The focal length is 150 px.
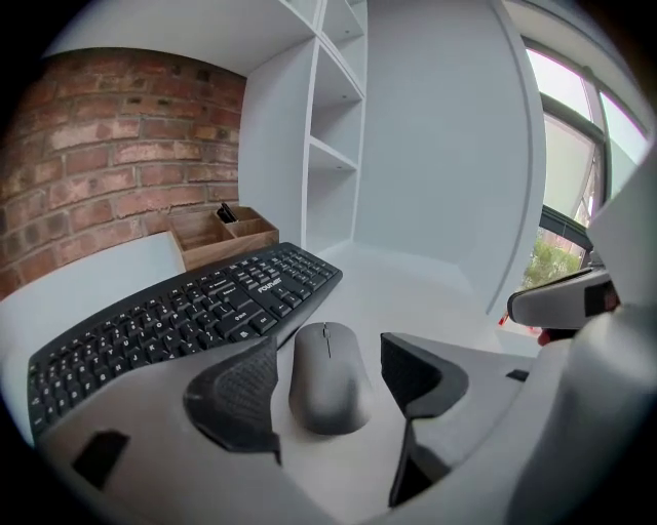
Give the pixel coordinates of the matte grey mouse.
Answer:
[327,387]

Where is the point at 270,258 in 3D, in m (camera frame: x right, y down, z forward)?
(-0.098, -0.002, 0.244)

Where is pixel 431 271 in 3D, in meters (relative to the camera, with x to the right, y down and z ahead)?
(0.271, 0.029, 0.374)

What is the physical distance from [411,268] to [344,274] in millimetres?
197

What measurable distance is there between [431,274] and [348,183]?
37.8cm

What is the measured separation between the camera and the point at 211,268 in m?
0.184

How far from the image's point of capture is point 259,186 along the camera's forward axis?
1.054ft

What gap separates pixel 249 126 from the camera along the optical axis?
0.925ft

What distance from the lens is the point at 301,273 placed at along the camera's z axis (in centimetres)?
23.8

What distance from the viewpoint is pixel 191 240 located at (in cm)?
25.5

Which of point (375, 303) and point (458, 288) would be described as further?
point (458, 288)

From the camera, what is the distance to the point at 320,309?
206mm

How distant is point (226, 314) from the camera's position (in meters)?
0.137

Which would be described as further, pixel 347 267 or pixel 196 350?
pixel 347 267

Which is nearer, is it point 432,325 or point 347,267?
point 432,325

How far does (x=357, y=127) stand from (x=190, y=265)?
0.573 metres

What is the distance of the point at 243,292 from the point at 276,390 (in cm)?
11.2

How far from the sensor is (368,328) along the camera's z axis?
183 mm
